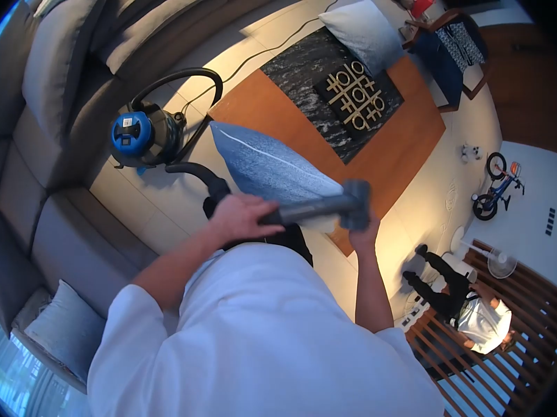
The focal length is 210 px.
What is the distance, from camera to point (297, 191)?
528 mm

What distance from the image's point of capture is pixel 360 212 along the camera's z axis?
43.4 centimetres

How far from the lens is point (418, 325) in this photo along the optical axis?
2.09 meters

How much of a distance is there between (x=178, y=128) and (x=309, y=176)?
88.5 cm

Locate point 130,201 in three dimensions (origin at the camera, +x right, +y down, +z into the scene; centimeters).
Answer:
(-95.2, -5.2, 114.7)

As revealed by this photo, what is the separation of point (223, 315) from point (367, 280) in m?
0.33

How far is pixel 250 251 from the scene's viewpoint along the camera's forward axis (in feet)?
1.26

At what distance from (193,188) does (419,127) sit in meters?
1.43

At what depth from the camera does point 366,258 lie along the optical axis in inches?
17.64

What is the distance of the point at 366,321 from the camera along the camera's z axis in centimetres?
38.1

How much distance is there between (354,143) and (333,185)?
61.8 cm

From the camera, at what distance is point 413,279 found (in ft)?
6.28

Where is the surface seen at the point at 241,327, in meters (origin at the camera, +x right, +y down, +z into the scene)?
(-0.040, 0.130, 0.204)

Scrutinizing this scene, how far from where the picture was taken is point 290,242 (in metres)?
0.66

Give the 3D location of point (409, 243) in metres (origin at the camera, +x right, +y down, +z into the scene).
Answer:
(1.349, 0.347, 1.872)

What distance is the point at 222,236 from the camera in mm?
414
